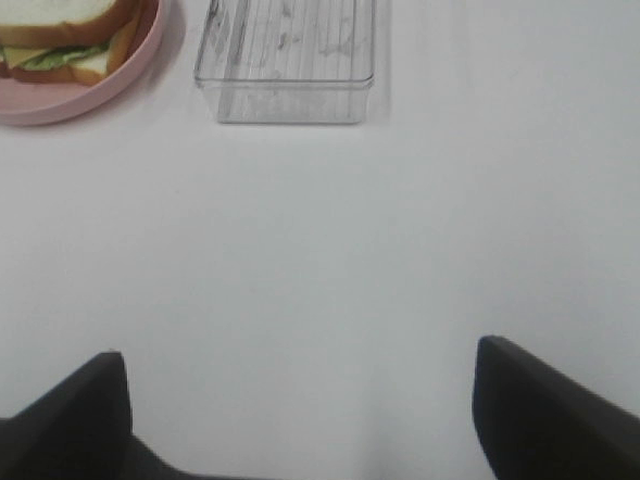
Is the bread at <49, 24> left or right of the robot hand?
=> Left
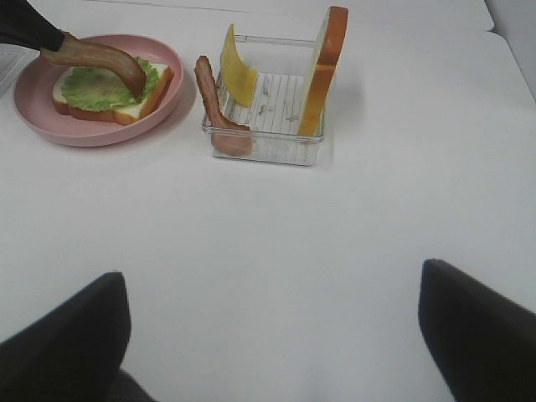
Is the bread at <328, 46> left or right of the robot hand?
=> Right
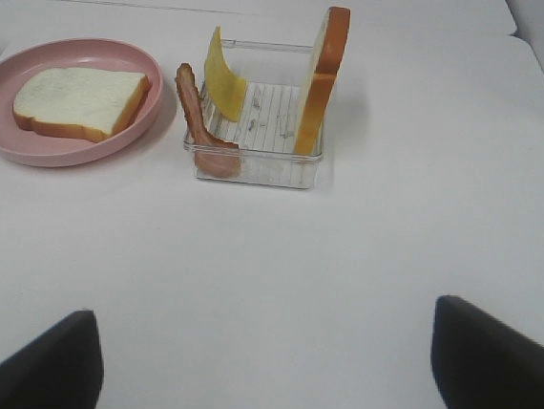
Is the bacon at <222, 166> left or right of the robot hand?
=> Left
